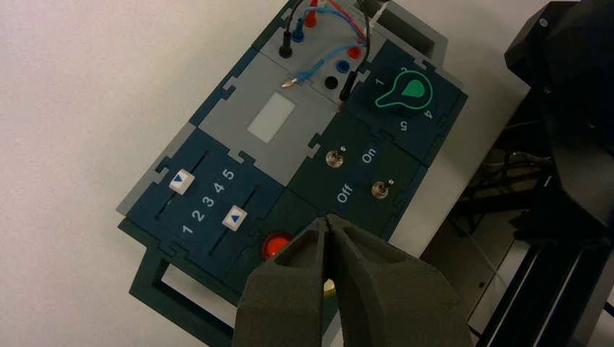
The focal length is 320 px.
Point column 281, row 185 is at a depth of 29 centimetres.
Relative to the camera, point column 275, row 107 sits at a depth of 31 centimetres.
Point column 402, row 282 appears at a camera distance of 8 centimetres.
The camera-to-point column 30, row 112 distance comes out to 35 centimetres.
